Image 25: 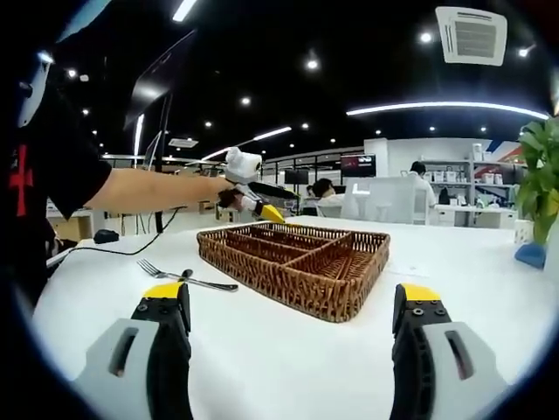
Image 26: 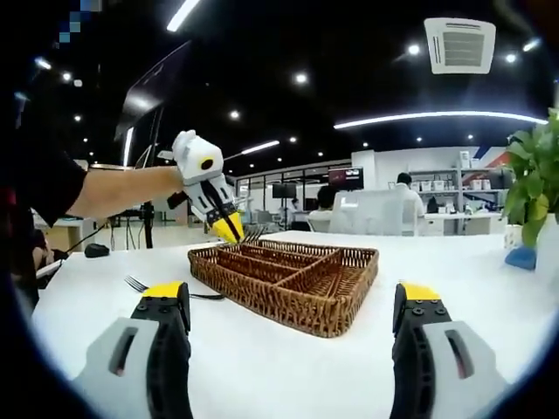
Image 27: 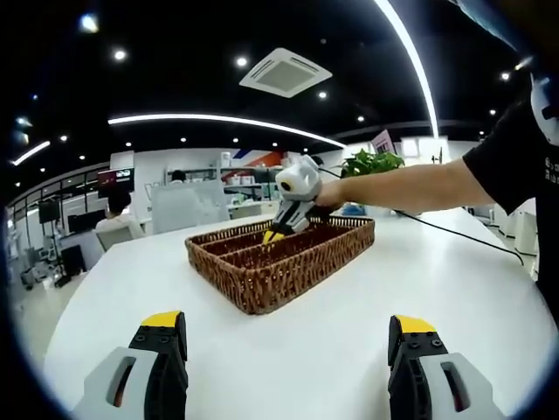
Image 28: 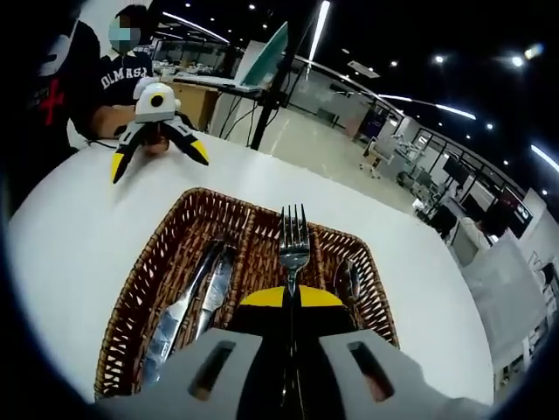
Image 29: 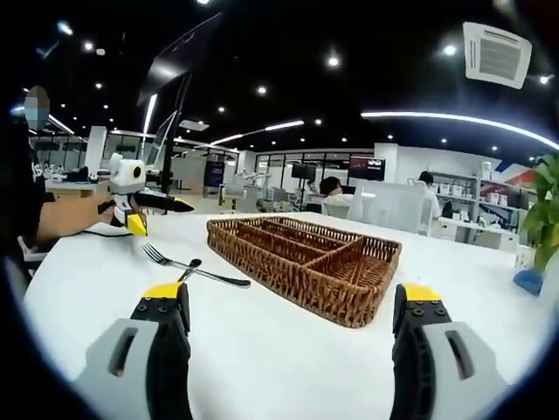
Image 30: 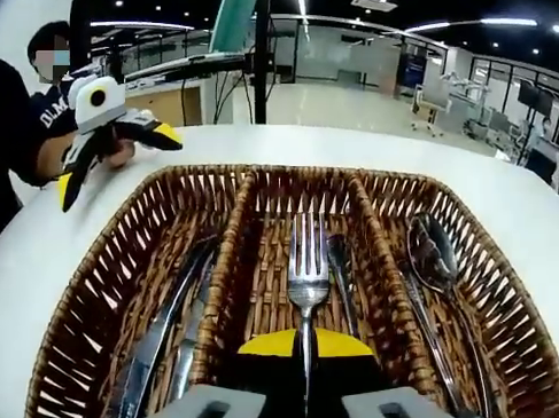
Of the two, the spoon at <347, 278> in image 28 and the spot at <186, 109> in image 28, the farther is the spot at <186, 109> in image 28.
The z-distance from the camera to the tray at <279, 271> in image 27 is 19.2 centimetres.
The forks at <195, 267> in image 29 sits 26.7 centimetres from the camera.
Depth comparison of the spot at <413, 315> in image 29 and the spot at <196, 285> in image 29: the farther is the spot at <196, 285> in image 29.
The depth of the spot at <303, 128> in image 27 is 398.8 centimetres.
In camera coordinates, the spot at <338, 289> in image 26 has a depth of 29.0 centimetres.
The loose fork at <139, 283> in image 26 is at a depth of 25.1 centimetres.
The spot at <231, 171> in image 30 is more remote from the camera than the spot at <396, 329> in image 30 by 9.8 centimetres.
